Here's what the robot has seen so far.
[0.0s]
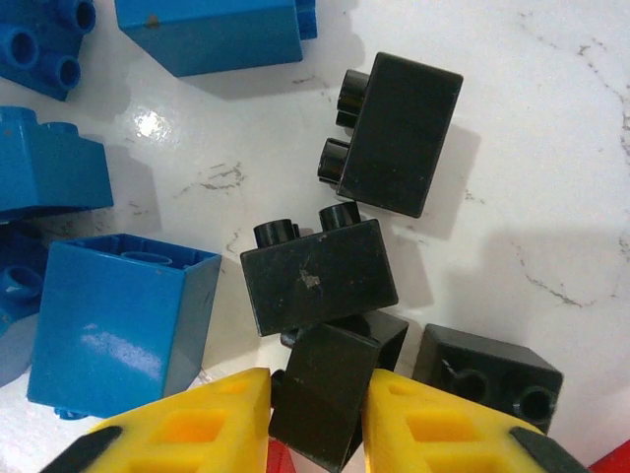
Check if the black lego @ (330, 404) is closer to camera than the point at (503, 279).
yes
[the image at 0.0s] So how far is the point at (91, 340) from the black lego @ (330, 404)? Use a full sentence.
The distance separating the point at (91, 340) and the black lego @ (330, 404) is roughly 5.6 centimetres.
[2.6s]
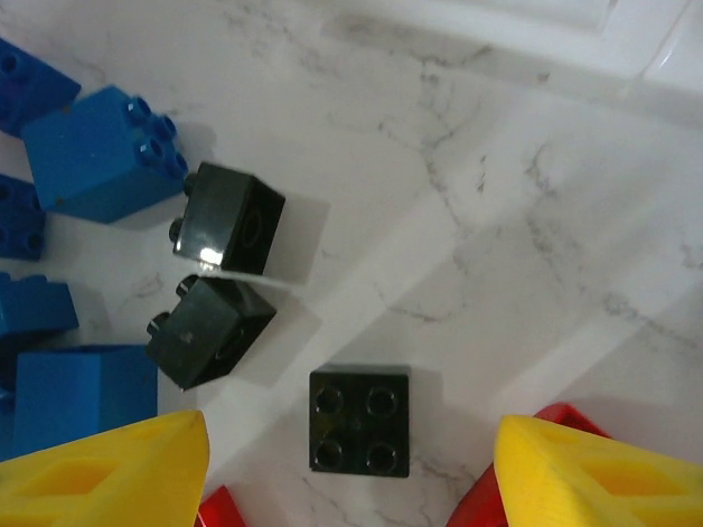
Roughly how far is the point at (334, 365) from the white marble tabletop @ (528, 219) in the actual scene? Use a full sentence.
The direct distance between the point at (334, 365) and the white marble tabletop @ (528, 219) works out to 8.5 centimetres.
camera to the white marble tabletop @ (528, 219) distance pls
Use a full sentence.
Along the camera's viewing axis, the white marble tabletop @ (528, 219) is 15.1 centimetres out.
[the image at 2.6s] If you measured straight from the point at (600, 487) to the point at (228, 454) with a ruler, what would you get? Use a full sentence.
From the point at (600, 487) to the point at (228, 454) it is 13.5 centimetres.
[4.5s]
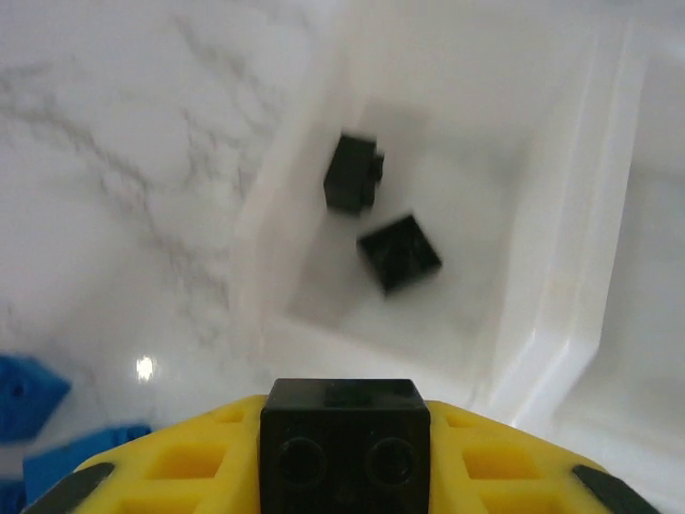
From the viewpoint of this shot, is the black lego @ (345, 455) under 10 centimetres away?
yes
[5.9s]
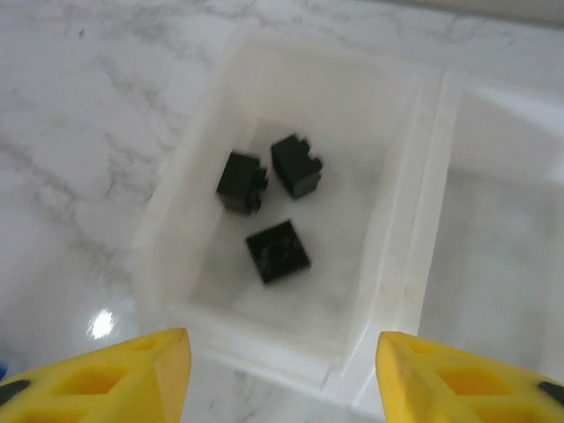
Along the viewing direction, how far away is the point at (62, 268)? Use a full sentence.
The point at (62, 268) has a depth from the camera of 23.5 centimetres.
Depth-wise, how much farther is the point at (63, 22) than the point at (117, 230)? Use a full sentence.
The point at (63, 22) is farther from the camera than the point at (117, 230) by 6.5 centimetres.
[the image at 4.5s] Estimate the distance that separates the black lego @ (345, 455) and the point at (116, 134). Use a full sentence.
The straight-line distance between the black lego @ (345, 455) and the point at (116, 134) is 26.4 centimetres.
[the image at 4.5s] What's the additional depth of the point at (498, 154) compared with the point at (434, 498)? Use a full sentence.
The point at (498, 154) sits deeper in the scene than the point at (434, 498), by 17.2 centimetres.
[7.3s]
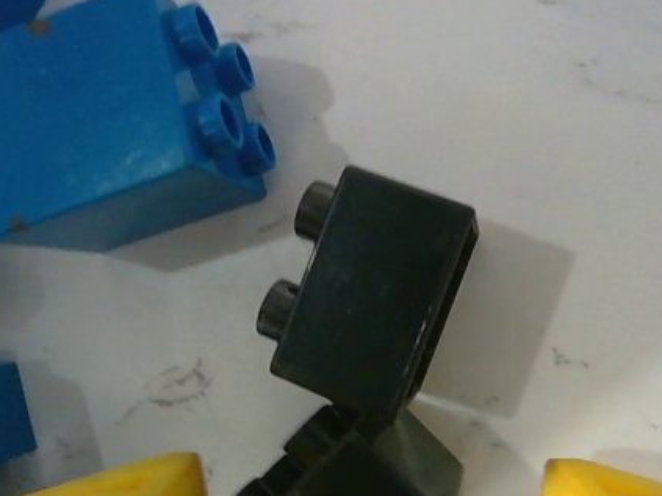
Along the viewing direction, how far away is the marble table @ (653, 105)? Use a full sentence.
The distance from the camera to the marble table @ (653, 105) is 10.5 centimetres.
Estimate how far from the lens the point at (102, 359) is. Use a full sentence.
The range from the camera to the point at (102, 359) is 12.8 centimetres.
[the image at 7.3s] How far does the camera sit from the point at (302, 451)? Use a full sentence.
The camera is separated from the point at (302, 451) by 8.6 centimetres.
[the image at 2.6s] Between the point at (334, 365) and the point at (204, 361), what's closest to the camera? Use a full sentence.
Between the point at (334, 365) and the point at (204, 361), the one that comes first in depth is the point at (204, 361).
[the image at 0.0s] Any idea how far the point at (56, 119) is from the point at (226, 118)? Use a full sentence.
The point at (226, 118) lies at a distance from the point at (56, 119) of about 5.2 centimetres.
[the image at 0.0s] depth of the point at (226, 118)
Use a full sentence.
The range from the camera to the point at (226, 118) is 11.4 centimetres.
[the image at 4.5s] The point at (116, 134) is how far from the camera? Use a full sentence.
Along the camera's viewing axis, the point at (116, 134) is 26.4 centimetres out.
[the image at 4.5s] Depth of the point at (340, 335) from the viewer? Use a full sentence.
The distance from the camera to the point at (340, 335) is 22.0 centimetres.
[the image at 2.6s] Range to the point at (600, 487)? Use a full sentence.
The picture puts the point at (600, 487) at a depth of 6.2 centimetres.
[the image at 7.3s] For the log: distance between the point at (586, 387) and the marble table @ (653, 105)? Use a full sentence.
distance from the point at (586, 387) to the marble table @ (653, 105) is roughly 5.1 centimetres
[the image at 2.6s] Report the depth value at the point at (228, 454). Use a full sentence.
The camera is separated from the point at (228, 454) by 16.2 centimetres.
